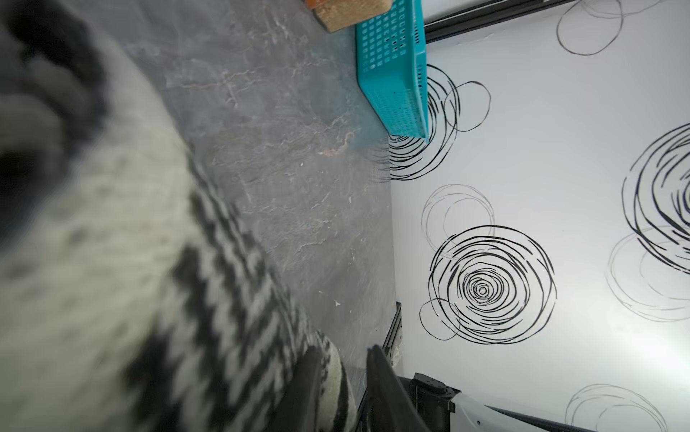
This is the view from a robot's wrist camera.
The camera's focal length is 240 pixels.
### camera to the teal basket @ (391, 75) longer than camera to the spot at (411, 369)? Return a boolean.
False

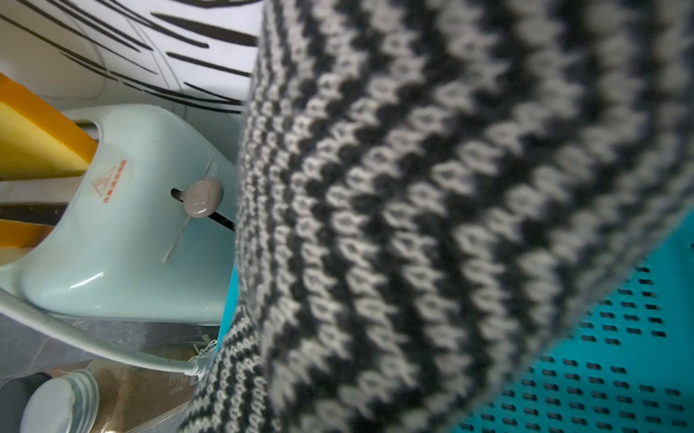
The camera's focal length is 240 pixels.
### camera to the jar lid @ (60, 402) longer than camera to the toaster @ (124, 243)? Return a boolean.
True

